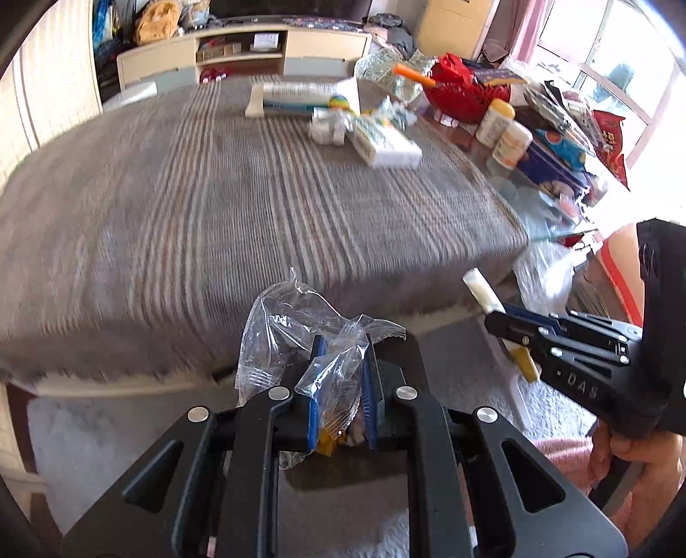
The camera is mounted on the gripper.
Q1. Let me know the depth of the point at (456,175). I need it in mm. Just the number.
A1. 310

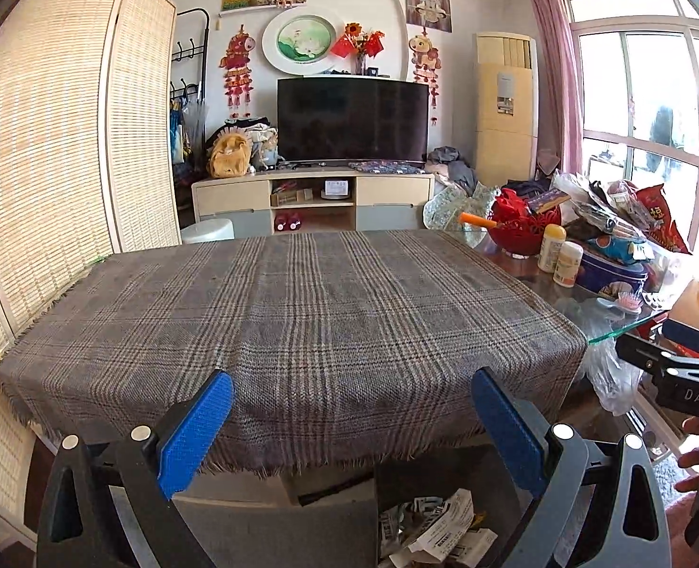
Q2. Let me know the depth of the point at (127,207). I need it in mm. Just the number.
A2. 789

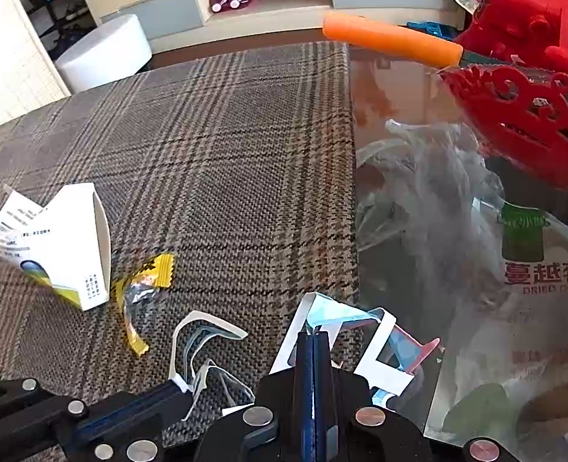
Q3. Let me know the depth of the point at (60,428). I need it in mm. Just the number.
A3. 89

